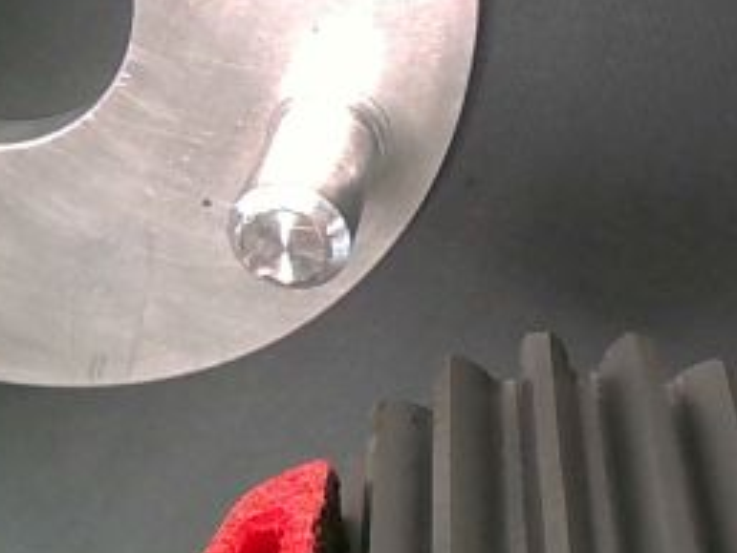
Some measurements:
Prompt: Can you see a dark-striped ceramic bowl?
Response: No

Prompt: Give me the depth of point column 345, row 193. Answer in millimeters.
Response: Around 127 millimeters

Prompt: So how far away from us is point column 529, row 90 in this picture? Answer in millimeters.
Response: Around 137 millimeters

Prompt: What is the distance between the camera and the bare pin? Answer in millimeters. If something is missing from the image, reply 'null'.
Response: Around 121 millimeters

